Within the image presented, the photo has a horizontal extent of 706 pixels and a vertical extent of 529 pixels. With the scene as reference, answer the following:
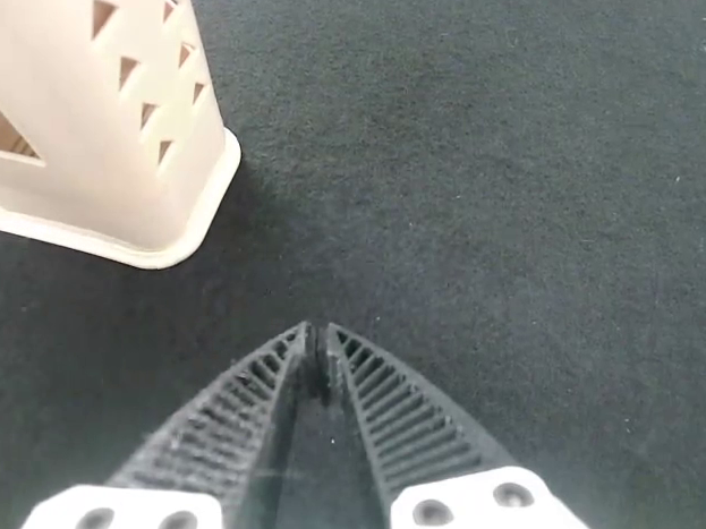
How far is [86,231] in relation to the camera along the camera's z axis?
0.181 metres

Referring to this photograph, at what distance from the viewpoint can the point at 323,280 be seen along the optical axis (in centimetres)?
18.4

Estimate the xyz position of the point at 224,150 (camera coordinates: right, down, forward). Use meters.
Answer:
(-0.050, -0.045, 0.200)

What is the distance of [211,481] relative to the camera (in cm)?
8.4

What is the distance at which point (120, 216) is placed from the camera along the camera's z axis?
0.163m

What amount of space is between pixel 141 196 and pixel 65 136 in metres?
0.029

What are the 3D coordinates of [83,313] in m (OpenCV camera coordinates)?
(-0.092, 0.017, 0.176)

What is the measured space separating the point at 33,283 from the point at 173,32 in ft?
0.329

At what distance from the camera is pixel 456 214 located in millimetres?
197

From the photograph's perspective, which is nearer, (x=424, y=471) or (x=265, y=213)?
(x=424, y=471)

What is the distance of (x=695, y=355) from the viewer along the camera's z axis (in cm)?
17.5

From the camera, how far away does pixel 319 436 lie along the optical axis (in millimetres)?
150

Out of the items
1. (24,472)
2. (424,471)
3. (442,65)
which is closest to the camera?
(424,471)

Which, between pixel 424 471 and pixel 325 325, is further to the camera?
pixel 325 325

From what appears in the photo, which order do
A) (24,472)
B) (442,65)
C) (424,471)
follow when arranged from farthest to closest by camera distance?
(442,65) → (24,472) → (424,471)

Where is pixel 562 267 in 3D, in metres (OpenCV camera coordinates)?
(0.076, 0.001, 0.188)

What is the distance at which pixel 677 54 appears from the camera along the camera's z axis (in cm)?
23.8

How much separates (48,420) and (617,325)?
7.41 inches

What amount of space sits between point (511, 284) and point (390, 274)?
4.3cm

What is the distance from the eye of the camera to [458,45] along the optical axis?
0.778ft

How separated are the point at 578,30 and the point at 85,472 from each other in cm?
27.0

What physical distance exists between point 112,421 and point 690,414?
0.182 meters

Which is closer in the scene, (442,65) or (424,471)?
(424,471)
